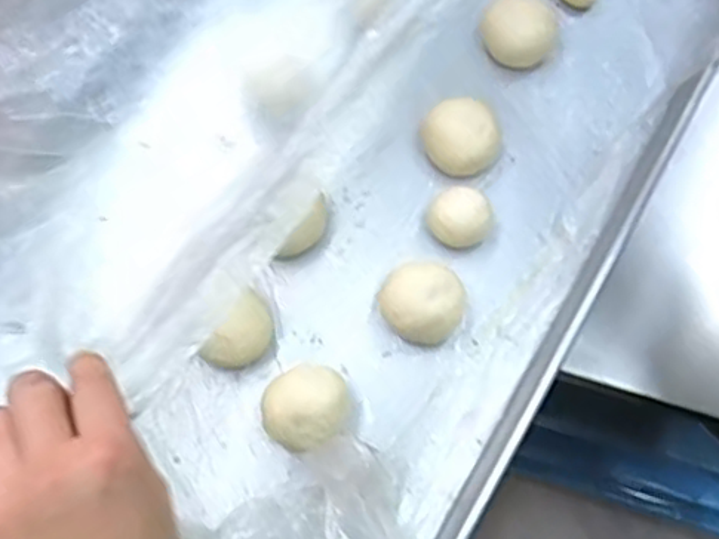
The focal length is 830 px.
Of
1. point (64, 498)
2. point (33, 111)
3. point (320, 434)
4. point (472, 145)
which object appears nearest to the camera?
point (64, 498)

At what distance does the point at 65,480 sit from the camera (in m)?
0.333

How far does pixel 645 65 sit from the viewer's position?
64.3 centimetres

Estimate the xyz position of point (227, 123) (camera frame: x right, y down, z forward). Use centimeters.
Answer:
(-7.4, -8.3, 48.3)

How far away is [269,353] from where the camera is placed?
596 mm

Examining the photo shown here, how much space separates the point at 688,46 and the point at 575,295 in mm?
223

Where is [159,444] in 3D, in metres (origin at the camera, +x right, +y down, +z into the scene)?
(-0.136, 0.120, 0.580)

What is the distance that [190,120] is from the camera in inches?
19.15

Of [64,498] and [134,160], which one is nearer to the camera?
[64,498]

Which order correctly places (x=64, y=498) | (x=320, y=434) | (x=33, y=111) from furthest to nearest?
(x=320, y=434)
(x=33, y=111)
(x=64, y=498)

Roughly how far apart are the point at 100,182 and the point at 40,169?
0.097ft

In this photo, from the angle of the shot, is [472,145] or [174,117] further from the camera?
[472,145]

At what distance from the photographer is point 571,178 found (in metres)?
0.617

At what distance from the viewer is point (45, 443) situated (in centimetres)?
34.9

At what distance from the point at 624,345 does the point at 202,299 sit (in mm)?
316

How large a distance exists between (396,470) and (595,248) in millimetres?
208

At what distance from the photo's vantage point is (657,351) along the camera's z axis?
1.894 ft

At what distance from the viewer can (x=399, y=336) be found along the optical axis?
0.586 metres

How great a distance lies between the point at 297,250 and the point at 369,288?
0.060 metres

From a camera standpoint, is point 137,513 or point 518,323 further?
point 518,323

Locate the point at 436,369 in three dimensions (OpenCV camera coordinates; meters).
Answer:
(0.054, 0.070, 0.578)

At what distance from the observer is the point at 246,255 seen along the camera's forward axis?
40.7 centimetres
